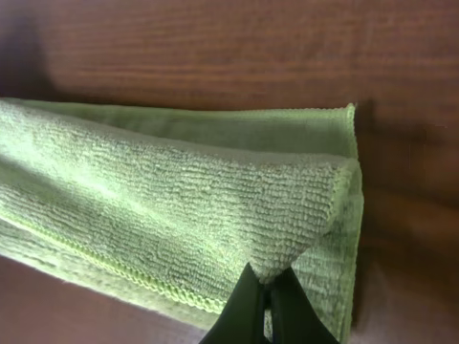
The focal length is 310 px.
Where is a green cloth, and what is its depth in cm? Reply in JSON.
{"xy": [132, 197], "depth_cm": 15.7}
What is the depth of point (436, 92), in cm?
13.8
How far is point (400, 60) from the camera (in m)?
0.146
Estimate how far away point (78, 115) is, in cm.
22.1
